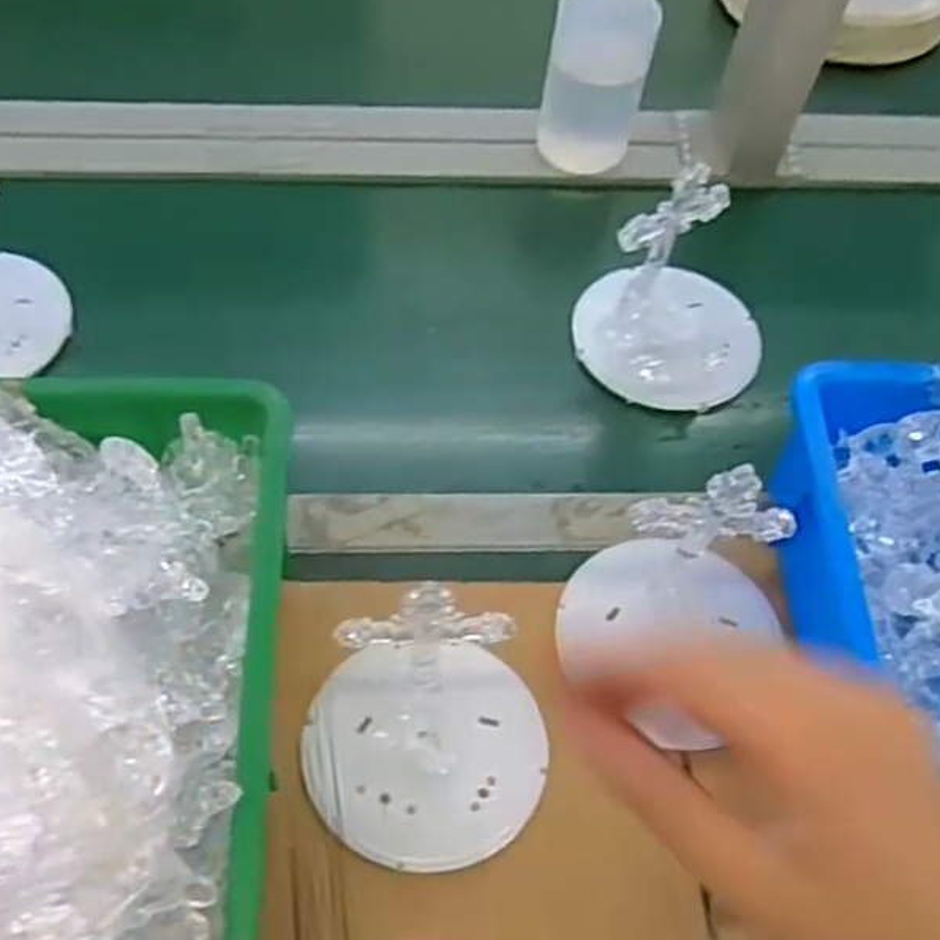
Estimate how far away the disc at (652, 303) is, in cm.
62.7
